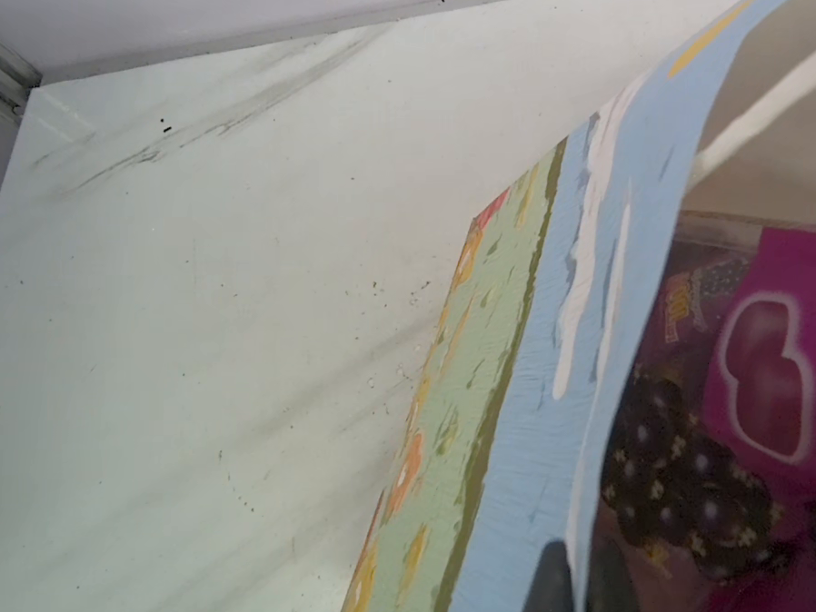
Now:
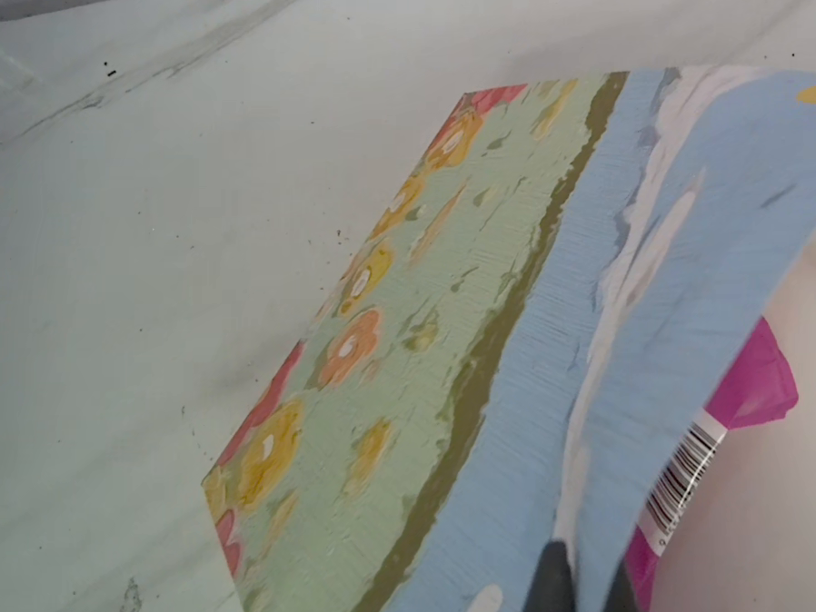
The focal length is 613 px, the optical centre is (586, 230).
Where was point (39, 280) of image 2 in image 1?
[90, 324]
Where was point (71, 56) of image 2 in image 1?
[130, 113]
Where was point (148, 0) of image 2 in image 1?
[203, 62]
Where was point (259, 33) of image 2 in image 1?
[305, 94]
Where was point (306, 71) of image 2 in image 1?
[348, 130]
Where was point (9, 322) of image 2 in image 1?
[60, 364]
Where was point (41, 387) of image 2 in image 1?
[86, 428]
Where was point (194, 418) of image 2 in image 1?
[229, 462]
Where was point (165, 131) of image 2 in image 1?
[214, 184]
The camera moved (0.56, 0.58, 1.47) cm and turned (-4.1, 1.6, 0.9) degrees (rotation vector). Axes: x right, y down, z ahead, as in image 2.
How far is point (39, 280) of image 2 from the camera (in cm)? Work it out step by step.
In image 1: (90, 324)
Lens distortion: small
With the camera's turn undone = (90, 324) rotated by (4.1, -1.6, -0.9) degrees = (67, 289)
Disparity in x = 67 − 39 = 28 px
Pixels from centre = 67 − 586 = -519 px
Depth = (focal length × move right − pixels from centre × move ahead) / disparity = (613 × 0.56 − (-519) × 1.47) / 28 = (343.28 − (-762.93)) / 28 = 1106.21 / 28 = 39.5 cm
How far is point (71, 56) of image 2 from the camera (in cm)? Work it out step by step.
In image 1: (130, 113)
Lens distortion: small, but non-square pixels can throw off triangulation
Estimated depth ≈ 45.7 cm
